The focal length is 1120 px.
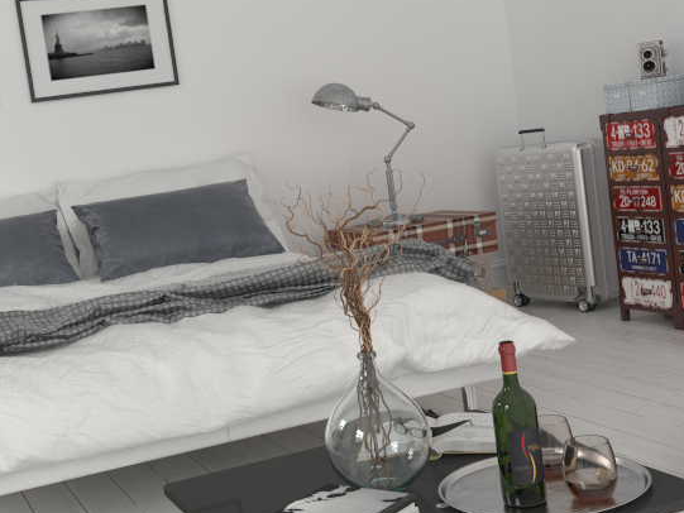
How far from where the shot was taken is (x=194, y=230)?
477 cm

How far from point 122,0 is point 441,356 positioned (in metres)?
2.79

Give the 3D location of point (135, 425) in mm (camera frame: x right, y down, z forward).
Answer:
(-552, 452, 2968)

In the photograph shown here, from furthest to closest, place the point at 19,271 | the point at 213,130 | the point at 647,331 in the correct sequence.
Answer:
the point at 213,130, the point at 647,331, the point at 19,271

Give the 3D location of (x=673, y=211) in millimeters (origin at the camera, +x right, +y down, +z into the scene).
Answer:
(1364, -186, 4786)

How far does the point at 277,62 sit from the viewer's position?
5.60 metres

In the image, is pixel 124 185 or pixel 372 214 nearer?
pixel 124 185

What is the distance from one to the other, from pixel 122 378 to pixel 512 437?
1.32 m

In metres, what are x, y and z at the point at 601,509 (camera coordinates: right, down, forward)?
(0.45, 0.44, 2.00)

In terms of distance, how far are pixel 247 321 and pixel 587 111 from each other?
2.92m

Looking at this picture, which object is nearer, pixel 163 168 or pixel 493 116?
pixel 163 168

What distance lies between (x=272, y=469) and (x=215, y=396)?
0.61 meters

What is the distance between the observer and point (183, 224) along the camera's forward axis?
4774 millimetres

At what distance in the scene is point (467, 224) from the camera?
208 inches

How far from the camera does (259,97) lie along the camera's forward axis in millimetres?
5574

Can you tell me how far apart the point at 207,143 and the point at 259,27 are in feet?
2.10

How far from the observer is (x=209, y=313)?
11.5ft

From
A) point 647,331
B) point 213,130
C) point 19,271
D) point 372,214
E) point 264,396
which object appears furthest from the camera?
point 372,214

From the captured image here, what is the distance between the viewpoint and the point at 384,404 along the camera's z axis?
2.19 m

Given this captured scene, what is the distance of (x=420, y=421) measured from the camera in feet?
7.26

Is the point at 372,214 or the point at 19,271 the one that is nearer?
the point at 19,271

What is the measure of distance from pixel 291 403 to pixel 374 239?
6.60 ft

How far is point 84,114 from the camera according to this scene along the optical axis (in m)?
5.21
